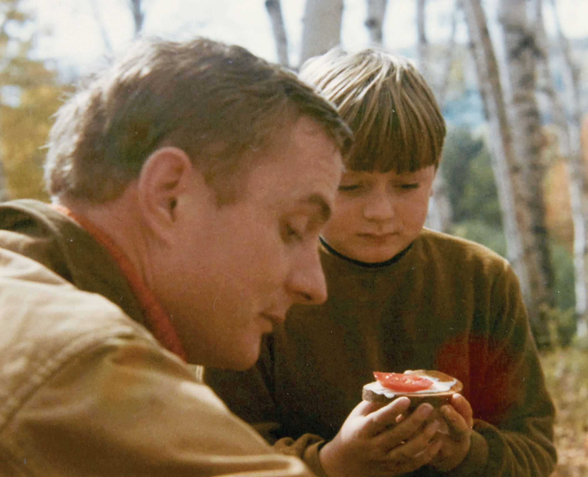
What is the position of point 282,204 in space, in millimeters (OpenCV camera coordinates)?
(-24, -74, 1375)

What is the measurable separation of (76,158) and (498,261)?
58.7 inches

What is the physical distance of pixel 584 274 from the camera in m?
9.47

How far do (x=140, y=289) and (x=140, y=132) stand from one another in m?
0.33

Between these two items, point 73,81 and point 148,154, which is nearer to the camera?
point 148,154

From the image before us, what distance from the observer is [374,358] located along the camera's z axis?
2170mm

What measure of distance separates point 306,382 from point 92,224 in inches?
41.6

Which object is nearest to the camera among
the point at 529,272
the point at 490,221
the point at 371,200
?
the point at 371,200

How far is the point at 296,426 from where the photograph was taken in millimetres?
2139

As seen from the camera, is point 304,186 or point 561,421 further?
point 561,421

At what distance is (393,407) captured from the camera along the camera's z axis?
1.61 meters

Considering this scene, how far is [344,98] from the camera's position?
2109 mm

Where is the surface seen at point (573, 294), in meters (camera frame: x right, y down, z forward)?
(7.27, 1.45, 16.55)

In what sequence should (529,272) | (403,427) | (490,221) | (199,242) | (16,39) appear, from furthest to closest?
1. (490,221)
2. (16,39)
3. (529,272)
4. (403,427)
5. (199,242)

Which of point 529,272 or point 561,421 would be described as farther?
point 529,272

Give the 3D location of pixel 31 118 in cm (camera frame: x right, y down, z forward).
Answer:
(-916, -417, 2212)

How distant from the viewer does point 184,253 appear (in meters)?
1.30

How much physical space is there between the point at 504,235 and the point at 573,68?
32.6 feet

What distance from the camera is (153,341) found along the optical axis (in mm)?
916

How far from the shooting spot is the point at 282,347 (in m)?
2.14

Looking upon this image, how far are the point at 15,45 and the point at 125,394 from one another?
2306 cm

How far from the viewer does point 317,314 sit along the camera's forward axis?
2211 millimetres

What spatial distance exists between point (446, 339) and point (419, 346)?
0.30 ft
